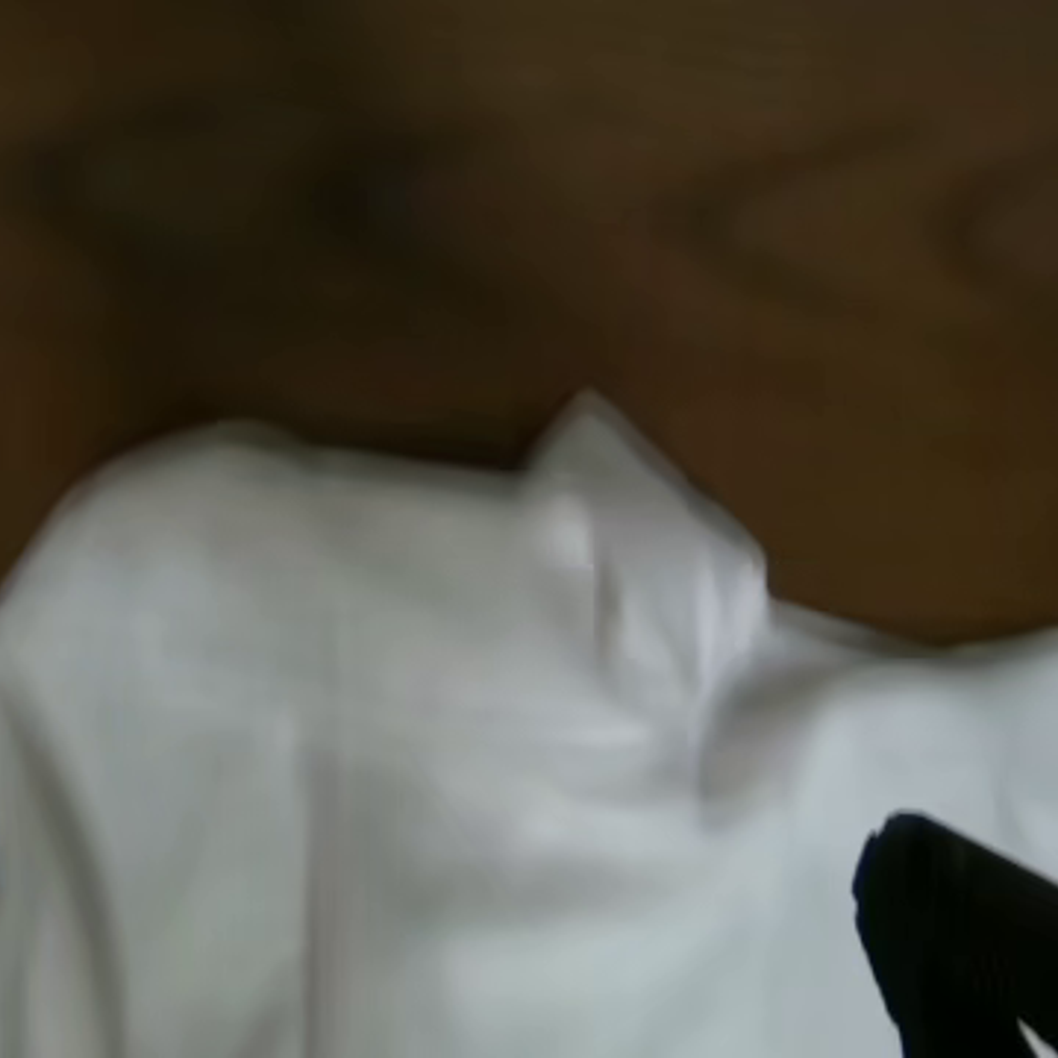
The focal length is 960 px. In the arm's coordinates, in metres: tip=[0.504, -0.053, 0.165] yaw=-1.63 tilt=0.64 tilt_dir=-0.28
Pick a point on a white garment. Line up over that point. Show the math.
White garment: pixel (436, 774)
Spot straight below the gripper: (304, 754)
Offset right in the image ≈ 0.036 m
Offset up in the image ≈ -0.006 m
Image right, in the arm's axes = (cos(yaw), sin(yaw)) = (cos(-1.63), sin(-1.63)) = (-0.059, -0.998)
Image up, in the arm's axes = (-sin(yaw), cos(yaw)) = (0.998, -0.059)
Move = offset right × image right + offset up × image up = 0.036 × (-0.059, -0.998) + (-0.006) × (0.998, -0.059) = (-0.008, -0.036) m
Goal = tip + move = (0.504, -0.053) + (-0.008, -0.036) = (0.496, -0.089) m
Distance to move = √((-0.008)² + (-0.036)²) = 0.037 m
Lined up to begin with (within 0.02 m)? 0.037 ≥ 0.02, so no
